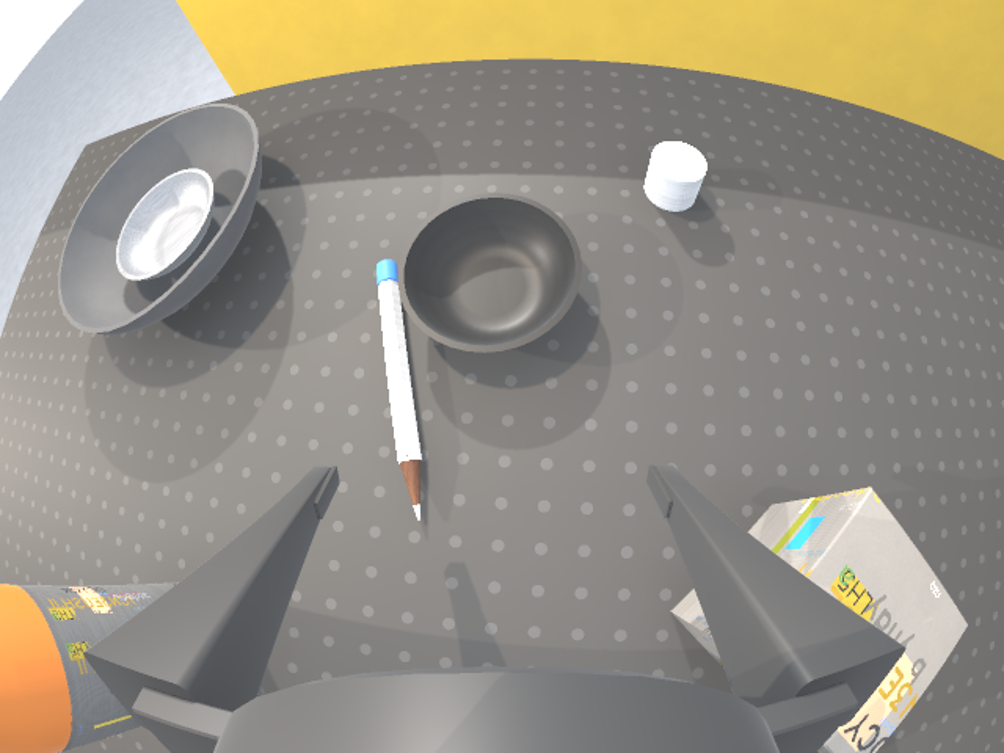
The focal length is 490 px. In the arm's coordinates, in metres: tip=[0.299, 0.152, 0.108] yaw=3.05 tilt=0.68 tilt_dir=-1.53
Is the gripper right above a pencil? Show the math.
Pencil: pixel (399, 380)
Going straight down, the gripper lands at: (509, 493)
Offset right in the image ≈ -0.049 m
Offset up in the image ≈ 0.050 m
Image right, in the arm's axes = (cos(yaw), sin(yaw)) = (cos(3.05), sin(3.05)) = (-0.996, 0.091)
Image up, in the arm's axes = (-sin(yaw), cos(yaw)) = (-0.091, -0.996)
Move = offset right × image right + offset up × image up = -0.049 × (-0.996, 0.091) + 0.050 × (-0.091, -0.996) = (0.044, -0.054) m
New position = tip + move = (0.299, 0.152) + (0.044, -0.054) = (0.343, 0.098) m
Length of the move = √(0.044² + (-0.054)²) = 0.070 m
Lined up (within 0.02 m)? 0.070 ≥ 0.02, so no
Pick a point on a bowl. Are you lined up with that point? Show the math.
Bowl: pixel (490, 272)
Going straight down, the gripper lands at: (509, 493)
Offset right in the image ≈ -0.008 m
Offset up in the image ≈ 0.107 m
Image right, in the arm's axes = (cos(yaw), sin(yaw)) = (cos(3.05), sin(3.05)) = (-0.996, 0.091)
Image up, in the arm's axes = (-sin(yaw), cos(yaw)) = (-0.091, -0.996)
Move = offset right × image right + offset up × image up = -0.008 × (-0.996, 0.091) + 0.107 × (-0.091, -0.996) = (-0.002, -0.107) m
New position = tip + move = (0.299, 0.152) + (-0.002, -0.107) = (0.297, 0.045) m
Length of the move = √((-0.002)² + (-0.107)²) = 0.107 m
Lined up (within 0.02 m)? 0.107 ≥ 0.02, so no
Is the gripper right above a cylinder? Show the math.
Cylinder: pixel (675, 176)
Going straight down, the gripper lands at: (509, 493)
Offset right in the image ≈ 0.089 m
Offset up in the image ≈ 0.149 m
Image right, in the arm's axes = (cos(yaw), sin(yaw)) = (cos(3.05), sin(3.05)) = (-0.996, 0.091)
Image up, in the arm's axes = (-sin(yaw), cos(yaw)) = (-0.091, -0.996)
Move = offset right × image right + offset up × image up = 0.089 × (-0.996, 0.091) + 0.149 × (-0.091, -0.996) = (-0.102, -0.140) m
New position = tip + move = (0.299, 0.152) + (-0.102, -0.140) = (0.197, 0.012) m
Length of the move = √((-0.102)² + (-0.140)²) = 0.173 m
Lined up (within 0.02 m)? 0.173 ≥ 0.02, so no
